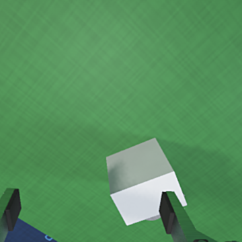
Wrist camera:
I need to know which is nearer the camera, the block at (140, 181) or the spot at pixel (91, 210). Pretty sure it's the block at (140, 181).
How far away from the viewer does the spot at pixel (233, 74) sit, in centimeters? Maybe 20.1 centimeters.
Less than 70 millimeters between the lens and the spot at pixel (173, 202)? No.
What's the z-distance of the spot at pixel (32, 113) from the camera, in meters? Roughly 0.192 meters.
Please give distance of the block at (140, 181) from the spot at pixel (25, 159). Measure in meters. Looks like 0.111 meters.
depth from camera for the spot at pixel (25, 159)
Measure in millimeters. 209 millimeters, roughly.
